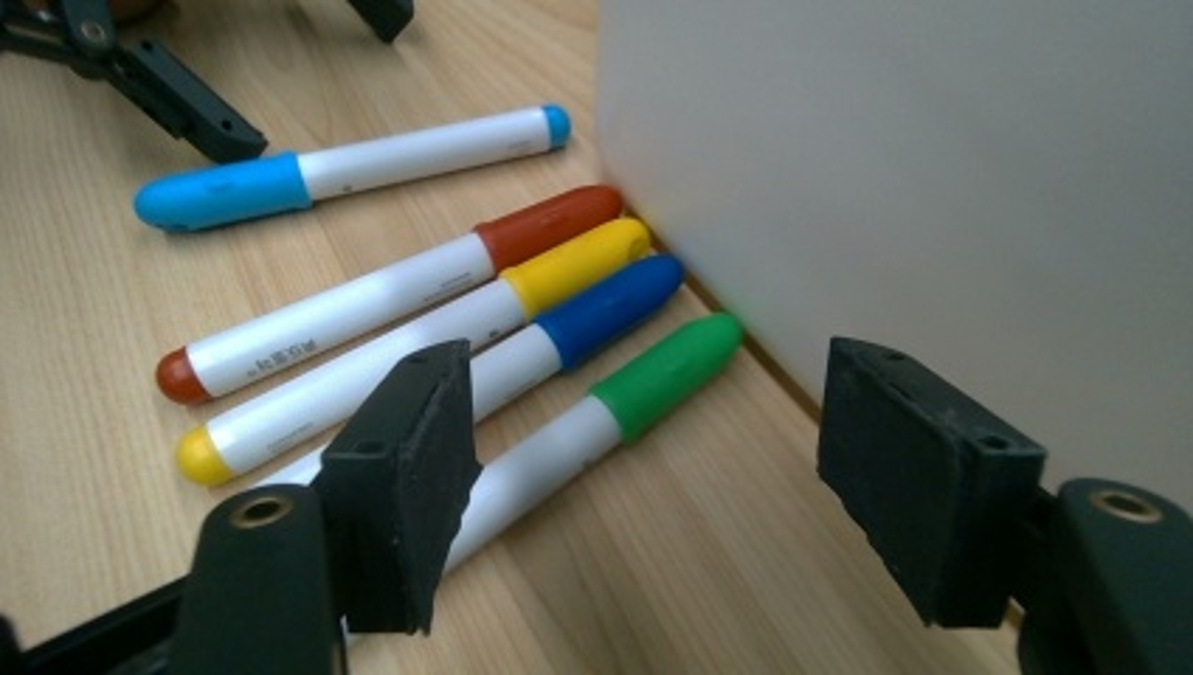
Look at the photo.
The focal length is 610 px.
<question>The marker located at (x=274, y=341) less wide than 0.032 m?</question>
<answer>Yes.</answer>
